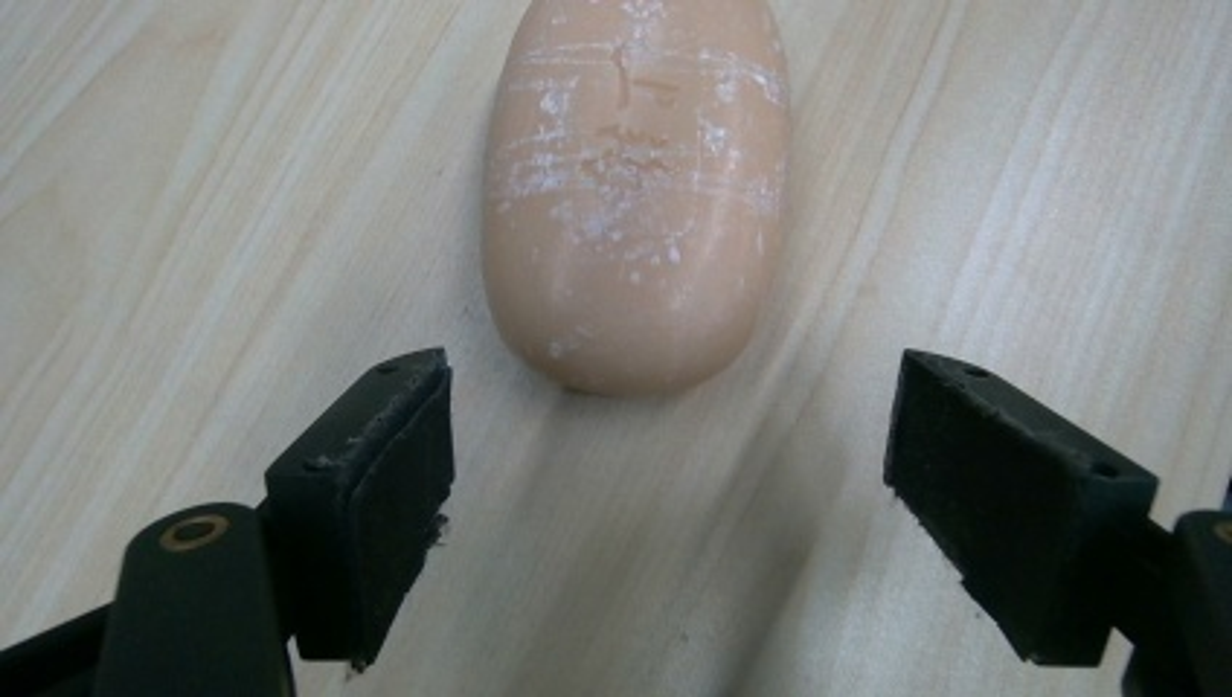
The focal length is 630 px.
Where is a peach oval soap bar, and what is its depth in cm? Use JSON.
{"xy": [640, 135], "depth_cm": 11.2}
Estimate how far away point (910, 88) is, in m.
0.14
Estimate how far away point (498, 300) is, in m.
0.12
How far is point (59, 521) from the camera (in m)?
0.13
